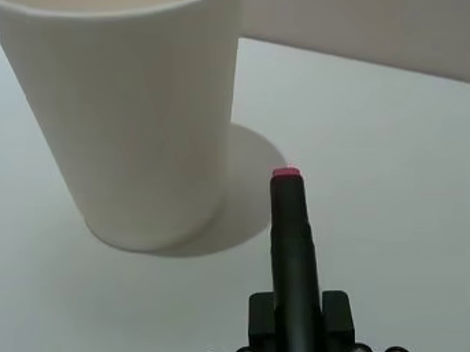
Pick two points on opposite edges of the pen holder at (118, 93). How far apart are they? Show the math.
Actual size ~ 8.4 cm
Opposite edges: (35, 116), (240, 11)
Size in the image = sqrt((240 - 35)**2 + (116 - 11)**2) = 230 px
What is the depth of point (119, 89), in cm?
17.6
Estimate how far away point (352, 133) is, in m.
0.316
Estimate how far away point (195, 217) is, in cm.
24.9
